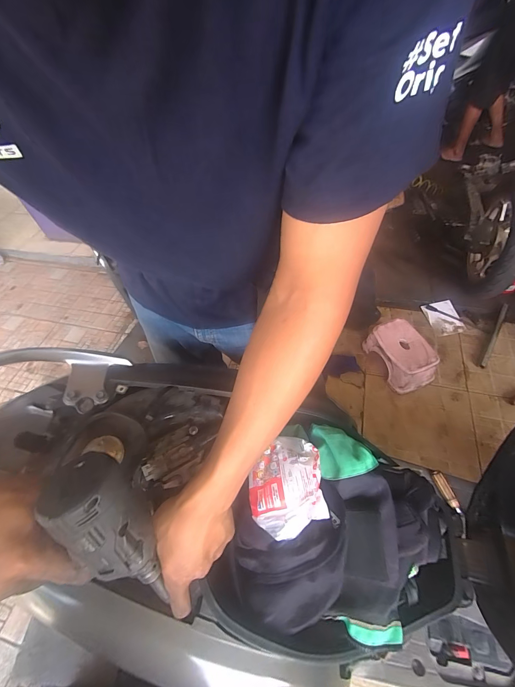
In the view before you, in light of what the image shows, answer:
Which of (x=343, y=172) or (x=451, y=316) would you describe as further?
(x=451, y=316)

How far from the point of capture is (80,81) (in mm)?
149

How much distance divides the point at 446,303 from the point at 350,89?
155.4 cm

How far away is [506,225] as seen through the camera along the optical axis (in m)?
1.24

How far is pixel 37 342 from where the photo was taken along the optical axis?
1.55m

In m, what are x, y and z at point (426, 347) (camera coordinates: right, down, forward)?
(0.683, 0.015, 1.196)

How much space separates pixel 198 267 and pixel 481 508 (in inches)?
22.38

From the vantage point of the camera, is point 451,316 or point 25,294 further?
point 25,294

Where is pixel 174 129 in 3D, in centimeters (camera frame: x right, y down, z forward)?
(-4.8, -12.4, 17.0)

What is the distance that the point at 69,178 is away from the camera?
21.8cm

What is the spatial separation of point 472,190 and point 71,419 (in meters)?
1.80

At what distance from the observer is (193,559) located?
0.32 meters

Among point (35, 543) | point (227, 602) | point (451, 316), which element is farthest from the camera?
point (451, 316)

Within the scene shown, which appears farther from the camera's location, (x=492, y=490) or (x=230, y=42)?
(x=492, y=490)

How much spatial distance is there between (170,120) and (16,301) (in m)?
2.06

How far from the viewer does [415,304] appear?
147.7cm

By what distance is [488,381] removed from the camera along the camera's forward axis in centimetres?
122.2

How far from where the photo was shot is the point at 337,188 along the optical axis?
7.23 inches

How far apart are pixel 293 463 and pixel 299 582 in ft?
0.43

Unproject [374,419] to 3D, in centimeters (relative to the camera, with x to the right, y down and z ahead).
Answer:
(46.9, 30.4, 119.7)

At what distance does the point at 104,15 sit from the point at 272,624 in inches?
20.47

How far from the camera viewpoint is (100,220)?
26.0 centimetres

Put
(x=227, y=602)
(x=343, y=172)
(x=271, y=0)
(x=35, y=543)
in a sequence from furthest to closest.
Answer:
(x=227, y=602) > (x=35, y=543) > (x=343, y=172) > (x=271, y=0)
